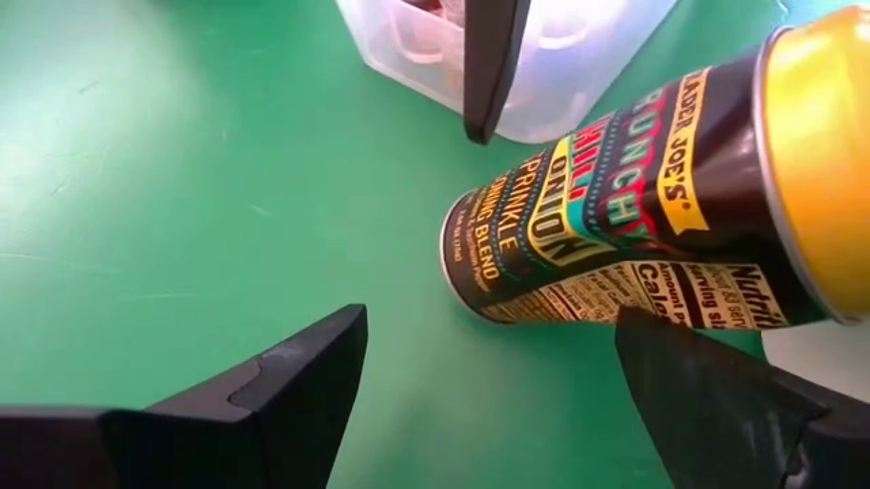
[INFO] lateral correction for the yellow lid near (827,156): Right
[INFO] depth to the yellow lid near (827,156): 6 cm
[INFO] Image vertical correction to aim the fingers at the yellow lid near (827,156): Up
